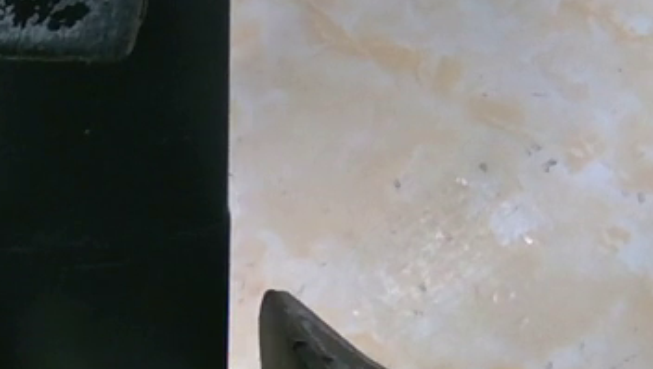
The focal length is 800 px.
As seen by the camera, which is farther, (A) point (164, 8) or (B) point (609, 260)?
(B) point (609, 260)

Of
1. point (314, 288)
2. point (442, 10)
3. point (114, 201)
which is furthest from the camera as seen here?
point (314, 288)

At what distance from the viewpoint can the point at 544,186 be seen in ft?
0.87

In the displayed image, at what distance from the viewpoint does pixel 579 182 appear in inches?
10.43

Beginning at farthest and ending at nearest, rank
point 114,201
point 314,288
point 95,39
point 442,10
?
point 314,288 > point 442,10 > point 114,201 > point 95,39

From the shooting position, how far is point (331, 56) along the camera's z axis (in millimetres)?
254

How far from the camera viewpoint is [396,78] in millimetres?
256

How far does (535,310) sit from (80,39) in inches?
8.87

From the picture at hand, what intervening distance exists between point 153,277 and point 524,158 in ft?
0.58

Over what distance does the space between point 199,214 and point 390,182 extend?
163mm

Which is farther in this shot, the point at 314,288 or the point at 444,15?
the point at 314,288

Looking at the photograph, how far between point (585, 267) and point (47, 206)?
0.690 feet

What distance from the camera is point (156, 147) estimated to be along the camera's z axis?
0.315 ft

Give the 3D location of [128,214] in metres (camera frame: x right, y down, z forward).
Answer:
(-0.025, 0.004, 0.100)

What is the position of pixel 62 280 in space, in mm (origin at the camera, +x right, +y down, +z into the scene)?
(-35, 13, 103)

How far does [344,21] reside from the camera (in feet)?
0.82

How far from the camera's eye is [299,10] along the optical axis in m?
0.25

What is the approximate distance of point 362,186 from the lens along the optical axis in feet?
0.87

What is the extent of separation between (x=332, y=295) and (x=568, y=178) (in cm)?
8.0

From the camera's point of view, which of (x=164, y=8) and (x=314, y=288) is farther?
(x=314, y=288)

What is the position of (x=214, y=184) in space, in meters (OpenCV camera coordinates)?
(-0.015, 0.000, 0.104)

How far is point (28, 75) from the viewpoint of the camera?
0.09m
